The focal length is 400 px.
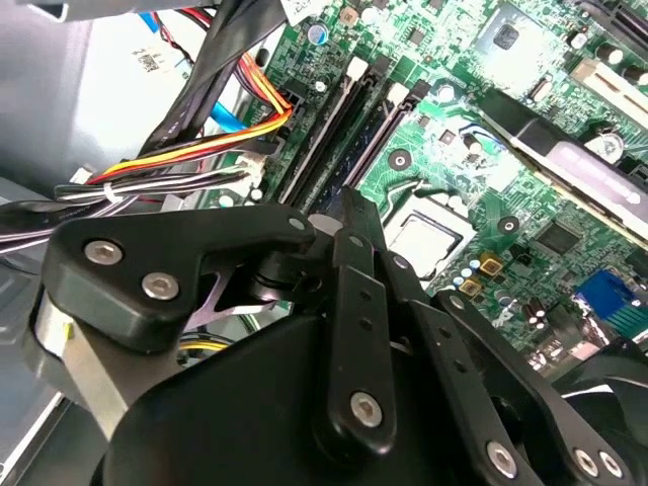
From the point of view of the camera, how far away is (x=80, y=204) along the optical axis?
16.7 cm

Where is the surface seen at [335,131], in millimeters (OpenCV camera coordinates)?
(6, -52, 191)

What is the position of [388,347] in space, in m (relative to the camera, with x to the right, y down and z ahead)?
(0.013, 0.021, 0.079)

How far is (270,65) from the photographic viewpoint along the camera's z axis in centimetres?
18.9

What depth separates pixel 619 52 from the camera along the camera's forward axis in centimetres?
17.0

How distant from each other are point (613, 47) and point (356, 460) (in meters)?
0.201

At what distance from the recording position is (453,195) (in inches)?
8.49

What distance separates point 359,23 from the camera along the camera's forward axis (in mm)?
176

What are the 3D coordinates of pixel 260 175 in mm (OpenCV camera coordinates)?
(-31, -33, 202)

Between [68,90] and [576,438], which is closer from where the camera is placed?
[576,438]

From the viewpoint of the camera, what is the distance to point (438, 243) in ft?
0.751

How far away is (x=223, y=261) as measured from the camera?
95 millimetres

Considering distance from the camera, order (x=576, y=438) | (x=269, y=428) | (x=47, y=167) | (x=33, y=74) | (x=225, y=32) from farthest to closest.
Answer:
(x=47, y=167) → (x=33, y=74) → (x=225, y=32) → (x=576, y=438) → (x=269, y=428)

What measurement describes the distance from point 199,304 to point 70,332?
29 mm

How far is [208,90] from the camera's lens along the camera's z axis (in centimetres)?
15.0

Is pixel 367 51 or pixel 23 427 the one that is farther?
pixel 367 51

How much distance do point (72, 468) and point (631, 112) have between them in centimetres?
34.3

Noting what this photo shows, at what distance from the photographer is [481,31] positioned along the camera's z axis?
0.575 ft

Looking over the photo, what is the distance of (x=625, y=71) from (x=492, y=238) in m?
0.099

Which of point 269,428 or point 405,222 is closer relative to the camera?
point 269,428

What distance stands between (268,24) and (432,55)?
90mm

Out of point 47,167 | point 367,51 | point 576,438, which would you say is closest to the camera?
point 576,438

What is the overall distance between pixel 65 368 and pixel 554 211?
0.232m
